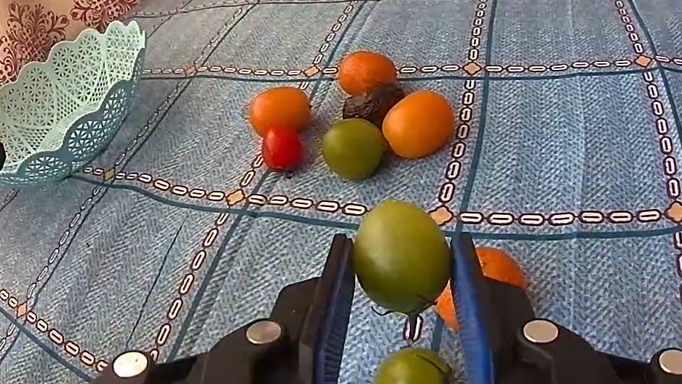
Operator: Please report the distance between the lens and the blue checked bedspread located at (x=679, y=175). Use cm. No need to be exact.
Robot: 22 cm
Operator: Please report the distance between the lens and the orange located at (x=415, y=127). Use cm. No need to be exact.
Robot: 26 cm
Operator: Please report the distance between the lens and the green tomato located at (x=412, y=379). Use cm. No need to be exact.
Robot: 15 cm
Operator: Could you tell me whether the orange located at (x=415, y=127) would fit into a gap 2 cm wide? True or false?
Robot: false
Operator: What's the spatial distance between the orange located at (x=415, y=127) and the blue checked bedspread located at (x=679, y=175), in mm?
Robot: 155 mm
